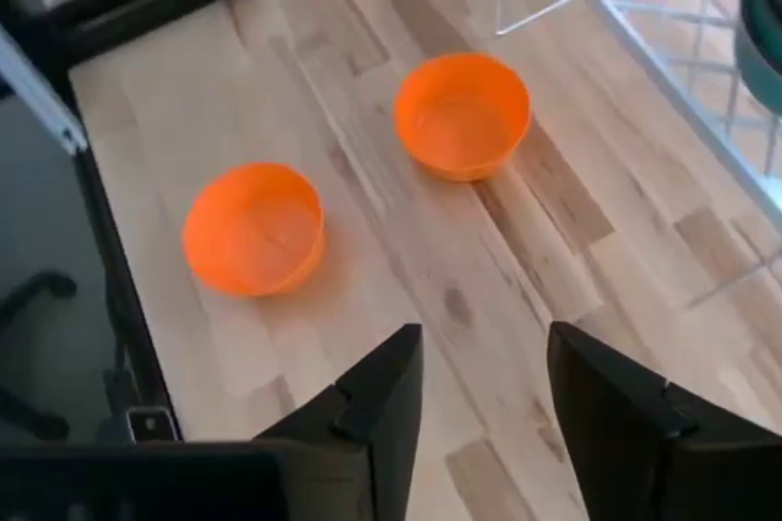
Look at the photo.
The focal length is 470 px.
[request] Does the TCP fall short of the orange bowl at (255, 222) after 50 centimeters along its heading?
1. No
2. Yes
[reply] 1.
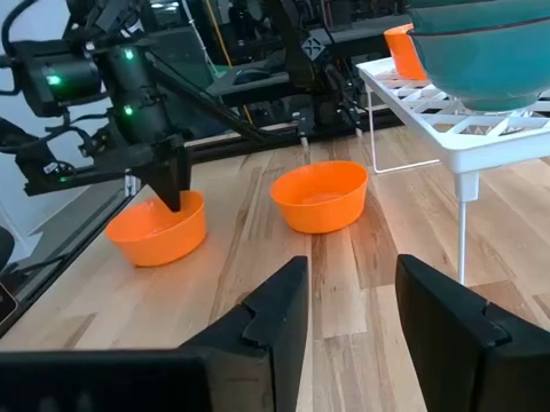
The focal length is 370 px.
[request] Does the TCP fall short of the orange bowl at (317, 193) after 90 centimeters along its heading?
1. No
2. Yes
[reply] 1.
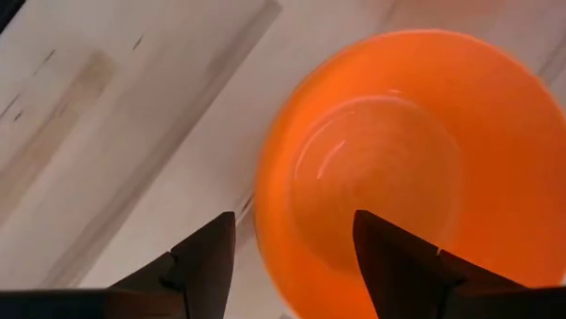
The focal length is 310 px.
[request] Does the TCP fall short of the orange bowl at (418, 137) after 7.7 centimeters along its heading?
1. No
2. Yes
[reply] 1.
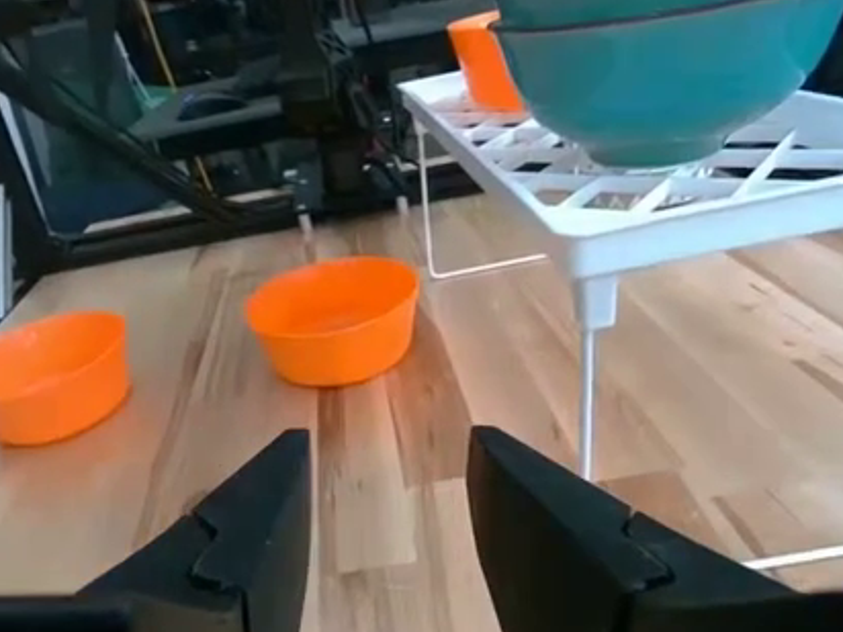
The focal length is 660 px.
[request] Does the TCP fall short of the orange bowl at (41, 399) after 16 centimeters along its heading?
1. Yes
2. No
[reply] 1.
